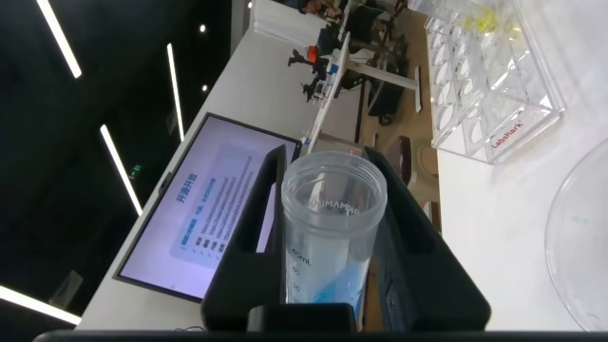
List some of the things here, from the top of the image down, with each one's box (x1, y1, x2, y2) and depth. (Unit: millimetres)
1. white desk: [438, 0, 608, 330]; 297 mm
2. clear round dish: [431, 43, 449, 66]; 376 mm
3. clear round dish: [432, 60, 450, 86]; 357 mm
4. clear round dish: [435, 80, 452, 106]; 338 mm
5. clear round dish: [435, 104, 454, 131]; 321 mm
6. large display screen: [116, 114, 300, 300]; 2661 mm
7. brown stool: [385, 136, 439, 203]; 1253 mm
8. clear round dish: [545, 140, 608, 331]; 217 mm

